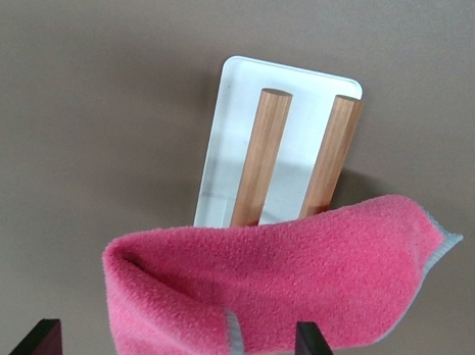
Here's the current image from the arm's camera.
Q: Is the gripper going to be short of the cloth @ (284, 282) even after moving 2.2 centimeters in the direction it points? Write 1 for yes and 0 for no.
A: 1
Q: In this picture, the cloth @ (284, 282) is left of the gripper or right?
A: right
